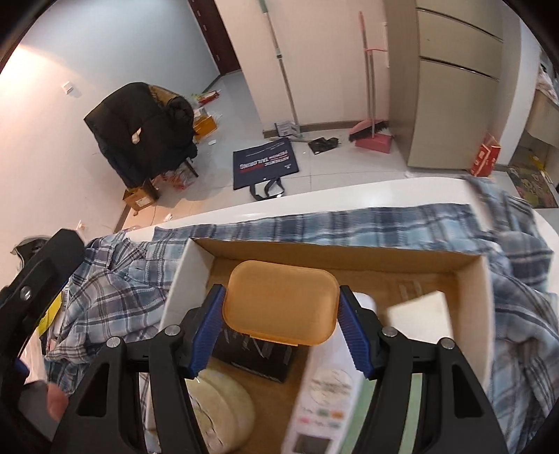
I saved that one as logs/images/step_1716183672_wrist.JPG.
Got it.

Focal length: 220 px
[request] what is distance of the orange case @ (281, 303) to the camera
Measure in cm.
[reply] Close to 10.4 centimeters.
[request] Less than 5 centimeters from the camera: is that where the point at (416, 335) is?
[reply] No
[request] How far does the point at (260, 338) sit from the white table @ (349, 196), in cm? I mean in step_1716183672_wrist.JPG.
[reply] Roughly 16.7 centimeters in a straight line.
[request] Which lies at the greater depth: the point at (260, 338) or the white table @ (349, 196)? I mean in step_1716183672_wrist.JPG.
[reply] Probably the white table @ (349, 196).
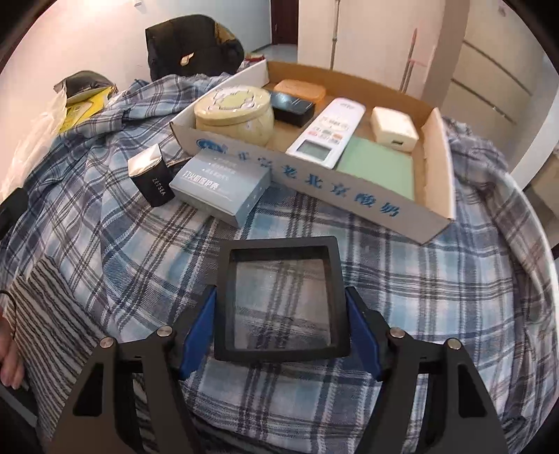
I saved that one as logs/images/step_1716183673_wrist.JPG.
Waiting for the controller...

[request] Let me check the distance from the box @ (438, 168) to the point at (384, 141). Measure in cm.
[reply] Close to 6.5 centimeters.
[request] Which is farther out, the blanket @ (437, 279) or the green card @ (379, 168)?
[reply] It's the green card.
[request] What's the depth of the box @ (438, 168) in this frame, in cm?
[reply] 14.6 centimeters, roughly.
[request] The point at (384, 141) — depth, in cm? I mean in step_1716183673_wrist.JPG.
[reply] Close to 18.7 centimeters.
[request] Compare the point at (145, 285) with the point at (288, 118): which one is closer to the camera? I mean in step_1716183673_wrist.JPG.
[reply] Pretty sure it's the point at (145, 285).
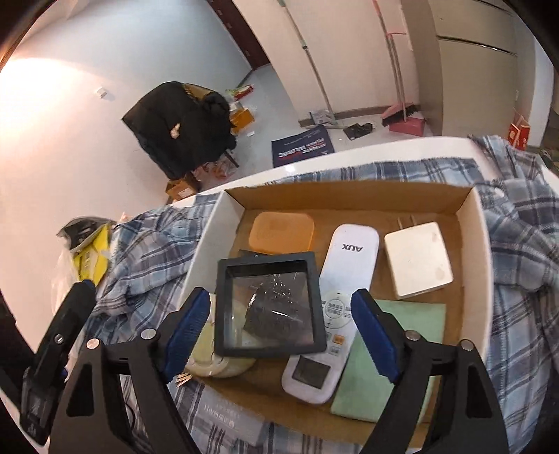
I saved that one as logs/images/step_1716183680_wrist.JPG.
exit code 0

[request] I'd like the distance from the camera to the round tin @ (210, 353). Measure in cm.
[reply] 13.3 centimeters.
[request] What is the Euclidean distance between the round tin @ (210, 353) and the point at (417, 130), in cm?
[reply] Best guess: 148.2 centimeters.
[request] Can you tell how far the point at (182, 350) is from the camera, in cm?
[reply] That's 7.3 centimeters.
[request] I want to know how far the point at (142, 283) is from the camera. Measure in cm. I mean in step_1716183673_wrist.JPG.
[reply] Approximately 12.9 centimeters.
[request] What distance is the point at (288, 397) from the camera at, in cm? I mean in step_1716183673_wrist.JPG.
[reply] Depth: 9.6 centimeters.
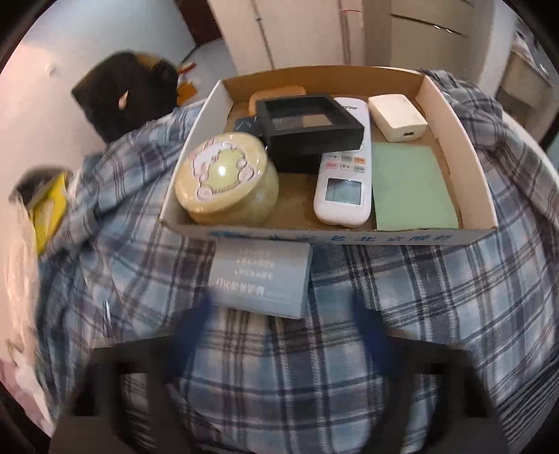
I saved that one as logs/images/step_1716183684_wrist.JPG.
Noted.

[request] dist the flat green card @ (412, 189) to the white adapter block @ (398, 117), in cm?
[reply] It comes to 7.2 centimeters.
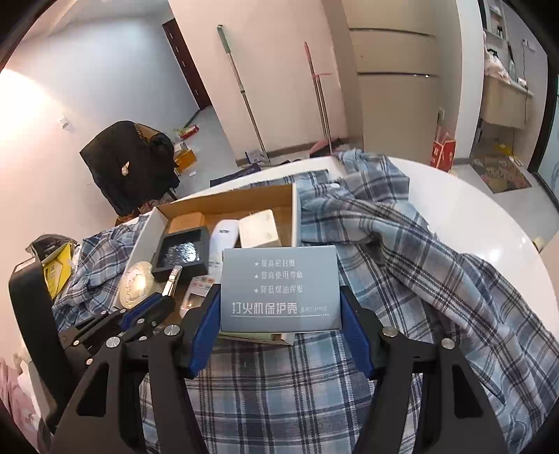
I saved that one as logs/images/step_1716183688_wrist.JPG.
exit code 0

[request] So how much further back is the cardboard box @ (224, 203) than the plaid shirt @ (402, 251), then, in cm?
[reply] 11.4 centimeters, approximately.
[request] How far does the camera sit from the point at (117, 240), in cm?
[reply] It's 33.5 centimeters away.
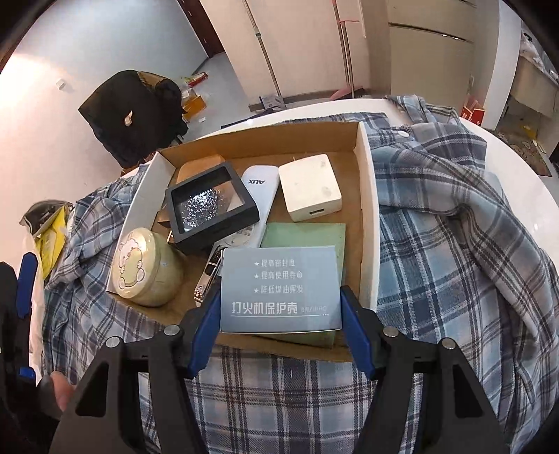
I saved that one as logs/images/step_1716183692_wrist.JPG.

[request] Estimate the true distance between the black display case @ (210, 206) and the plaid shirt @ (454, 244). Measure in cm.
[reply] 20.6 centimeters or so.
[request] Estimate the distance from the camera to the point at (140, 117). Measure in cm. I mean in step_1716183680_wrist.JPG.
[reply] The camera is 98.0 centimeters from the point at (140, 117).
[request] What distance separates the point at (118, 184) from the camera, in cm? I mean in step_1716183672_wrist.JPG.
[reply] I'd say 146.8 centimeters.
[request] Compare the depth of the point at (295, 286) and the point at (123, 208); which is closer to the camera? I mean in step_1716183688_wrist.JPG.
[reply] The point at (295, 286), by the look of it.
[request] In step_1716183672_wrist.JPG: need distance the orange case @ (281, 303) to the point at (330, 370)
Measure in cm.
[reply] ~6.9 centimeters
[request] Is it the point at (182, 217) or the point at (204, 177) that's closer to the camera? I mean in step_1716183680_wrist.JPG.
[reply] Closer: the point at (182, 217)
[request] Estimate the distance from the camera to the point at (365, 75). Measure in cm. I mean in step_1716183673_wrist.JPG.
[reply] Maybe 110.4 centimeters.
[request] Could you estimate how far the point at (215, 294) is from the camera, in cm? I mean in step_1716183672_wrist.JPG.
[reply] The camera is 9.7 centimeters from the point at (215, 294).
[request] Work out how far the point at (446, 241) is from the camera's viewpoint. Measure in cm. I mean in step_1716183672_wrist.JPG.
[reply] Its depth is about 15.1 centimeters.
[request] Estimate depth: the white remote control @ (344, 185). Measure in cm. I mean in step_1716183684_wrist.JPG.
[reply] Roughly 14.4 centimeters.
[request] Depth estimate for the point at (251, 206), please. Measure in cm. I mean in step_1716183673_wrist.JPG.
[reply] Depth: 15.1 centimeters.
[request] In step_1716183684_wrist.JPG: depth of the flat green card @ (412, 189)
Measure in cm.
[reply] Roughly 14.3 centimeters.
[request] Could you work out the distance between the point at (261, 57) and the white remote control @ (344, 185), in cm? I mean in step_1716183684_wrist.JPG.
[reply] Straight line: 153.6 centimeters.
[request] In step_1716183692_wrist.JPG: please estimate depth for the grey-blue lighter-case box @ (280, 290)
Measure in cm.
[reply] Looks like 10.7 centimeters.
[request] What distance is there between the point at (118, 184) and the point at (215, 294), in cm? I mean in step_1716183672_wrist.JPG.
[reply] That's roughly 199.2 centimeters.
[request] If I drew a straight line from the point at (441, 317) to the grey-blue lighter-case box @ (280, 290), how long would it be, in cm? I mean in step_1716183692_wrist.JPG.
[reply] ~13.0 centimeters
